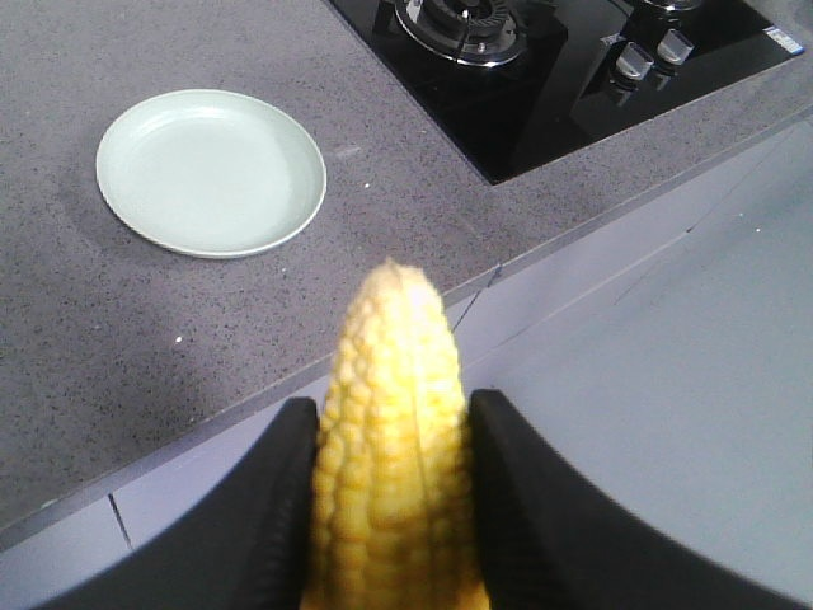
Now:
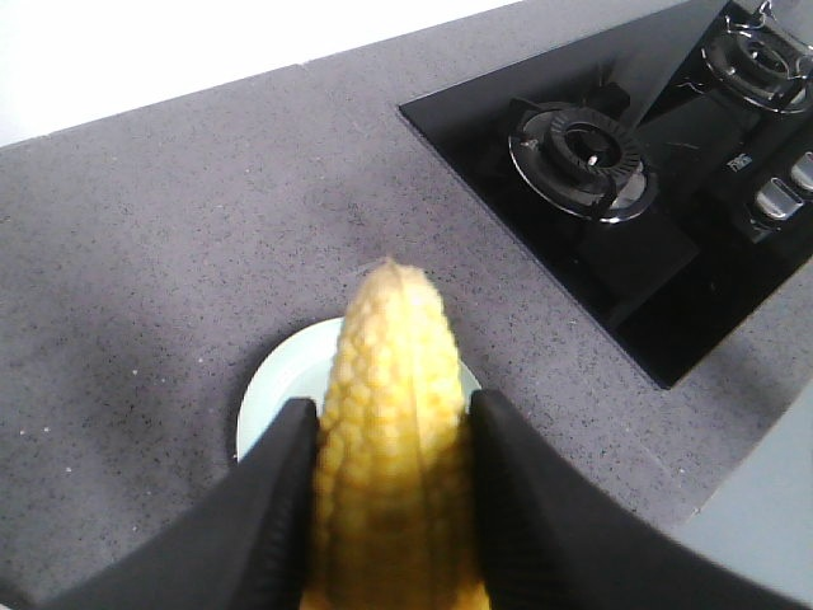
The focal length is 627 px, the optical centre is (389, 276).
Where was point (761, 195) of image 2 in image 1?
[620, 58]
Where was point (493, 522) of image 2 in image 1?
on the gripper
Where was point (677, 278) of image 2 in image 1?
[527, 112]
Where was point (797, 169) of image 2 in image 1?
[662, 45]
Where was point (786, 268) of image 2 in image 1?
[635, 118]
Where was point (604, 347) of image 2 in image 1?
[446, 150]
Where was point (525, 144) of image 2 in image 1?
[409, 3]
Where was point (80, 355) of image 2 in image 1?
out of view
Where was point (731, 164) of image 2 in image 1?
[604, 40]
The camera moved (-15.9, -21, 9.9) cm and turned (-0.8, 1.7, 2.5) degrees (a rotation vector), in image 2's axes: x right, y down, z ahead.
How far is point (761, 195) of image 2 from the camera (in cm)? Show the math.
Same point in image 1: (620, 58)
Lens distortion: small
Corrected for the turn = (620, 58) rotated by (0.8, -1.7, -2.5) degrees = (590, 41)
Parallax in x = 590 - 761 = -171 px
Pixels from centre = 590 - 389 = 201 px
Depth = (focal length · move right - pixels from centre · move ahead) / parallax = (627 · (-15.9) - 201 · 9.9) / (-171) = (-9969.3 - 1989.9) / (-171) = -11959.2 / (-171) = 69.9 cm
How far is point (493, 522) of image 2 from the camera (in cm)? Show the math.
Same point in image 1: it moves with the camera, so can't triangulate
Estimated depth ≈ 7.5 cm
